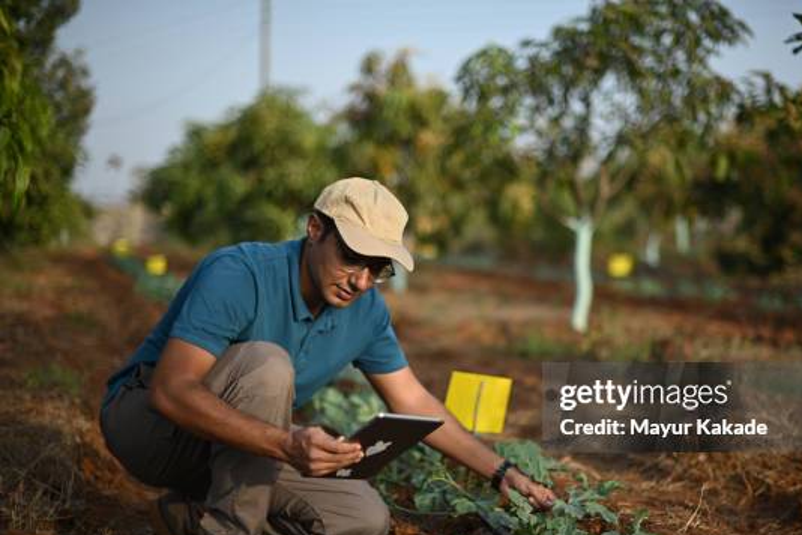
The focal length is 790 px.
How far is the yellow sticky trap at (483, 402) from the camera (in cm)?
360.5
